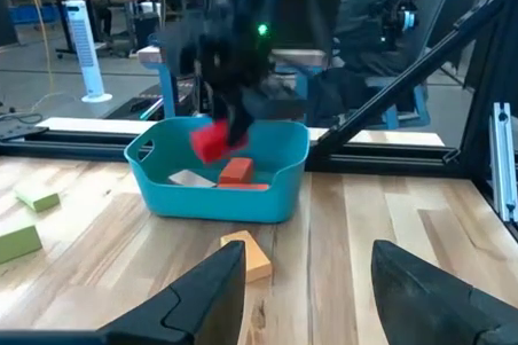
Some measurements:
1. In the camera image, which way should you move to go from the small red rectangular wooden block at [236, 174] toward the green block at [13, 244], right or left?
left
2. Which side of the small red rectangular wooden block at [236, 174], right or left as the camera sees it, would you poke so that it slides closer to the green block at [13, 244]?
right
3. After rotating the image 180 degrees, would the green block at [13, 244] be shown lower than the small red rectangular wooden block at [236, 174]?
no
4. If the gripper ignored the item closer to the image's bottom edge, which of the small red rectangular wooden block at [236, 174] or the green block at [13, 244] would it pick?
the small red rectangular wooden block
